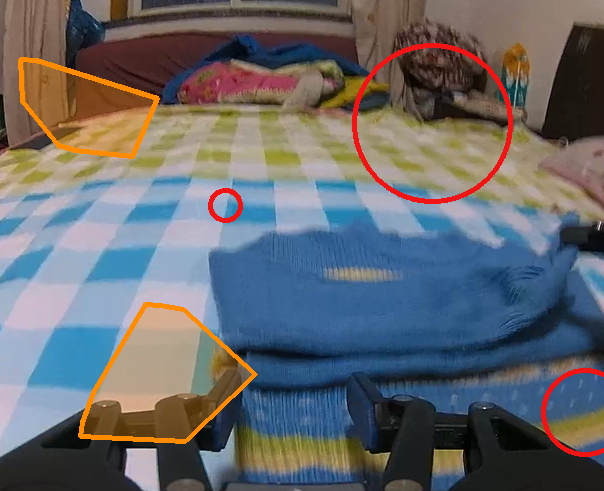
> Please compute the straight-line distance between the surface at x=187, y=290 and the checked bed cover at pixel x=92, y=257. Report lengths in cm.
11.3cm.
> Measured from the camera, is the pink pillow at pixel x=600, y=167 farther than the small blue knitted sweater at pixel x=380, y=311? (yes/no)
Yes.
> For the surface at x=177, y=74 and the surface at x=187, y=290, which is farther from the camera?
The surface at x=177, y=74.
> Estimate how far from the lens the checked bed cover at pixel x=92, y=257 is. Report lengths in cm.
30.4cm.
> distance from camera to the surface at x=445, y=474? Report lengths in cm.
14.3cm.
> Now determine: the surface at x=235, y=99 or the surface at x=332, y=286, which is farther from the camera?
The surface at x=235, y=99.
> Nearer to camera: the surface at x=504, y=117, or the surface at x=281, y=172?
The surface at x=281, y=172.
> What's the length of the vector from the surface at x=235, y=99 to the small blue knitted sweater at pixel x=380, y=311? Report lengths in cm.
147.0cm.
